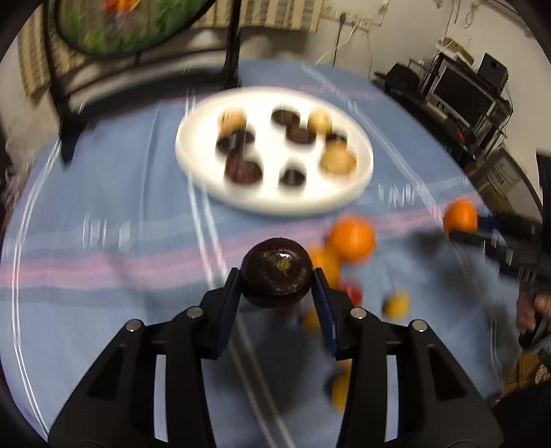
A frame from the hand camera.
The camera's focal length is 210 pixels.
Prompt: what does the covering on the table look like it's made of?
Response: It looks like fabric, a bluish cloth with pale stripes.

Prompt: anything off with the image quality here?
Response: Yes, pale blurry streaks repeat across much of the frame.

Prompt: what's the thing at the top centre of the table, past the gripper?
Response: white dish holding fruit

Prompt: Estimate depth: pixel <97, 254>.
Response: It's 150 mm away.

